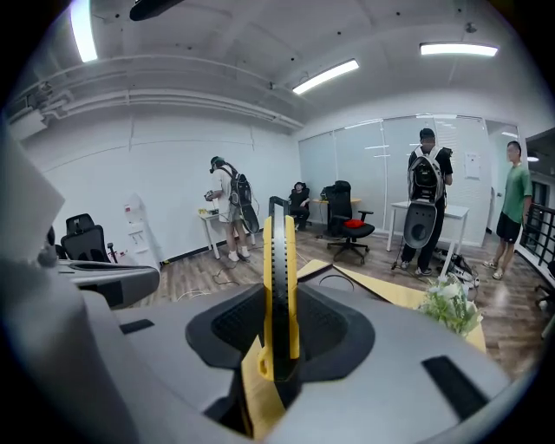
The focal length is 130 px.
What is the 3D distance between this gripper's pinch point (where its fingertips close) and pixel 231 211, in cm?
174.5

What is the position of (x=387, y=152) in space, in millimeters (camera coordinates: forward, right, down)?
(1949, 2025, -1334)

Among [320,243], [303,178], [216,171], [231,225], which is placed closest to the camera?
[216,171]

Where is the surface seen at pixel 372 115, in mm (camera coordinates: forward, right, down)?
(1898, 1826, -2133)

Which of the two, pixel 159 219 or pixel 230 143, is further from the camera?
pixel 230 143

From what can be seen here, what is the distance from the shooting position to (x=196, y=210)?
6.947ft

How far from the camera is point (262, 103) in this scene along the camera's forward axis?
243.0 cm

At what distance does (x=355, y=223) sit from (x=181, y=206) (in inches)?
109.34

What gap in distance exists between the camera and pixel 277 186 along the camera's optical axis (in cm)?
325.3

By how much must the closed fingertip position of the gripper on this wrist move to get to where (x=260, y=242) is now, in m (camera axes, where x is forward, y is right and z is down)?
(2.436, -0.407, 0.357)

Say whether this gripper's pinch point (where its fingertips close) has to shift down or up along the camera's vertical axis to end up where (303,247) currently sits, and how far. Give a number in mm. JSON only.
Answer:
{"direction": "down", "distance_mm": 384}

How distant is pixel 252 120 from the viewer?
8.469 feet

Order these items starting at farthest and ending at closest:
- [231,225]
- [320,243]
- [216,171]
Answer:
[320,243] > [231,225] > [216,171]

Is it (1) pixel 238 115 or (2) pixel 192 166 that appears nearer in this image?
(2) pixel 192 166

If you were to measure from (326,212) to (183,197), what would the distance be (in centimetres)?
311.6

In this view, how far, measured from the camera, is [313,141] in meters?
3.021

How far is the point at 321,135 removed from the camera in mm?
2831

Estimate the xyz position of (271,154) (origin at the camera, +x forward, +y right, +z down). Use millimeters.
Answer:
(3039, -243, -1652)

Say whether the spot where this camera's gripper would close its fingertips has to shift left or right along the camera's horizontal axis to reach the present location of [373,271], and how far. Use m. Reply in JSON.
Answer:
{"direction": "right", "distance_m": 1.098}

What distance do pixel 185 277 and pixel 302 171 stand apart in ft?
11.537

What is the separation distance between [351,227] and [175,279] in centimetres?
250.7

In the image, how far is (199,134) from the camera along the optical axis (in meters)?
1.915

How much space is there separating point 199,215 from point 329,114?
3591 millimetres

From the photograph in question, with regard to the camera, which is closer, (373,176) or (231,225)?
(231,225)

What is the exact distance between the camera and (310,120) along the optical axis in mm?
2903

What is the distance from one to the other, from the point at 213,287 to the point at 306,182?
3.199 m

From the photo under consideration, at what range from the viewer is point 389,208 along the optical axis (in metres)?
2.195
